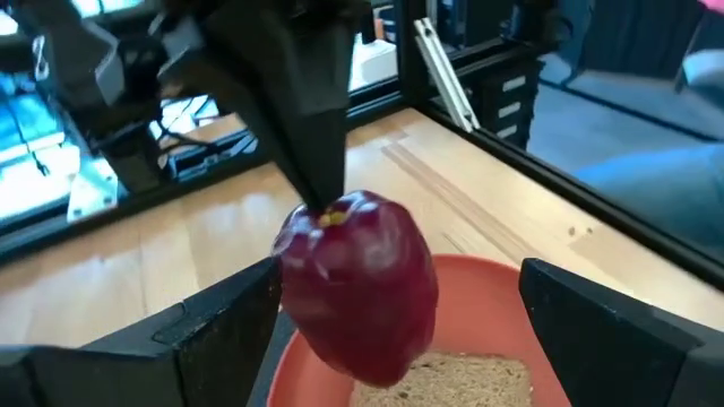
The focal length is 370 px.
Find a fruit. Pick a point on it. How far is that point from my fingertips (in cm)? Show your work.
Where the fingertips would meet: pixel (399, 271), depth ≈ 11.0 cm
Fruit: pixel (351, 250), depth ≈ 13.0 cm
Ahead = object depth - fingertip depth = 13.0 - 11.0 = 2.0 cm
Right of the fingertips ≈ -1.5 cm
Down from the fingertips ≈ -0.4 cm
Distance = √(ahead² + right² + down²) = √(2.0² + (-1.5)² + (-0.4)²) = 2.5 cm
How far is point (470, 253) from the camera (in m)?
0.308
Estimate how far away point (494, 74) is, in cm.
56.1
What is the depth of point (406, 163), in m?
0.419
